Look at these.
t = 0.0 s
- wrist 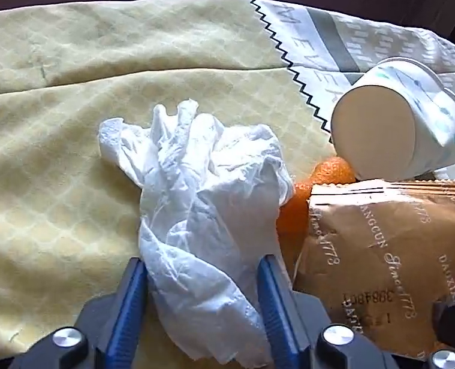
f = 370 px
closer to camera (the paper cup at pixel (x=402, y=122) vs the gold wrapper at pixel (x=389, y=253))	the gold wrapper
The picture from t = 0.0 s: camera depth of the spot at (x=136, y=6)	0.215 metres
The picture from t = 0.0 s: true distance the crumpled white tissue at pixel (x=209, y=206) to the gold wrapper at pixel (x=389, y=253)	0.059 metres
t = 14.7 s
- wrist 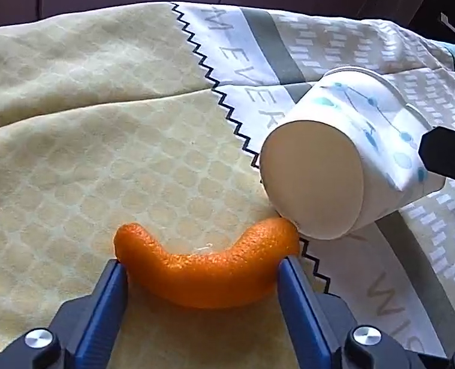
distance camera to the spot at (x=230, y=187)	0.165 metres
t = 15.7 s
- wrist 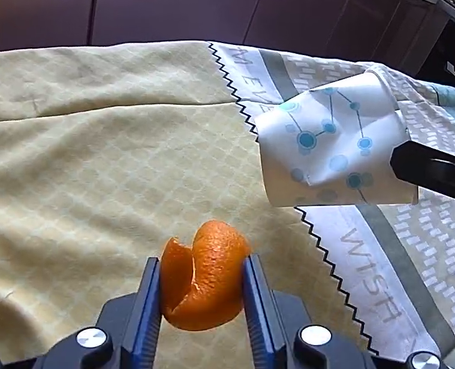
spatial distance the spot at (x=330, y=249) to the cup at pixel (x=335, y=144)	0.073 metres
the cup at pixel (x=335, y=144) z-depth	0.176 metres
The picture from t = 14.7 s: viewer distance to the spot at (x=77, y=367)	0.069 metres
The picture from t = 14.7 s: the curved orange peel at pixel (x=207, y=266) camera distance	0.117 metres
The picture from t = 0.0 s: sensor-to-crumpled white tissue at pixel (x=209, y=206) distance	0.114 metres
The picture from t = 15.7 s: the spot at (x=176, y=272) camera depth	0.112 metres
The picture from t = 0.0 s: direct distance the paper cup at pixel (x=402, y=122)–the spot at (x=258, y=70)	0.094 metres
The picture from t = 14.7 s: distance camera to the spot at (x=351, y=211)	0.134 metres
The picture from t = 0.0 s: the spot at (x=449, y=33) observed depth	1.230 metres
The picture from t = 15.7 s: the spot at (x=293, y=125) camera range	0.184 metres
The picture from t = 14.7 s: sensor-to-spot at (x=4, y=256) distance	0.113 metres
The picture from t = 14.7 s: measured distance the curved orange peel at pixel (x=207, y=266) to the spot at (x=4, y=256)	0.073 metres
